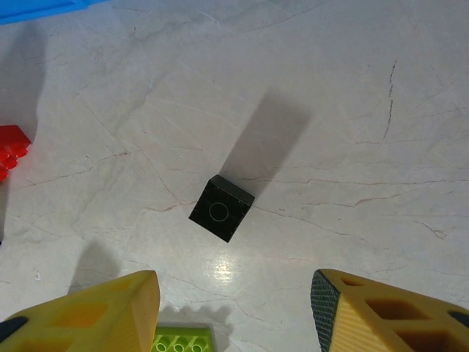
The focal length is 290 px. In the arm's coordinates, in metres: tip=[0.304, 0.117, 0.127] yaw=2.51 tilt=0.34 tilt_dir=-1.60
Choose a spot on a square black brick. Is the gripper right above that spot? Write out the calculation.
Square black brick: pixel (222, 207)
Going straight down, the gripper lands at: (266, 197)
Error right in the image: about -0.027 m
Error up in the image: about -0.001 m
Image right, in the arm's axes = (cos(yaw), sin(yaw)) = (cos(2.51), sin(2.51)) = (-0.807, 0.590)
Image up, in the arm's axes = (-sin(yaw), cos(yaw)) = (-0.590, -0.807)
Move = error right * image right + error up * image up = -0.027 * (-0.807, 0.590) + (-0.001) * (-0.590, -0.807) = (0.022, -0.015) m
New position = tip + move = (0.304, 0.117) + (0.022, -0.015) = (0.326, 0.102) m
Length of the move = sqrt(0.022^2 + (-0.015)^2) = 0.027 m
Lined up (within 0.02 m)? 0.027 >= 0.02, so no
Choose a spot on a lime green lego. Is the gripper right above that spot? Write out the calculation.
Lime green lego: pixel (170, 339)
Going straight down, the gripper lands at: (266, 197)
Error right in the image: about -0.080 m
Error up in the image: about -0.124 m
Image right, in the arm's axes = (cos(yaw), sin(yaw)) = (cos(2.51), sin(2.51)) = (-0.807, 0.590)
Image up, in the arm's axes = (-sin(yaw), cos(yaw)) = (-0.590, -0.807)
Move = error right * image right + error up * image up = -0.080 * (-0.807, 0.590) + (-0.124) * (-0.590, -0.807) = (0.138, 0.053) m
New position = tip + move = (0.304, 0.117) + (0.138, 0.053) = (0.442, 0.170) m
Length of the move = sqrt(0.138^2 + 0.053^2) = 0.148 m
Lined up (within 0.02 m)? 0.148 >= 0.02, so no
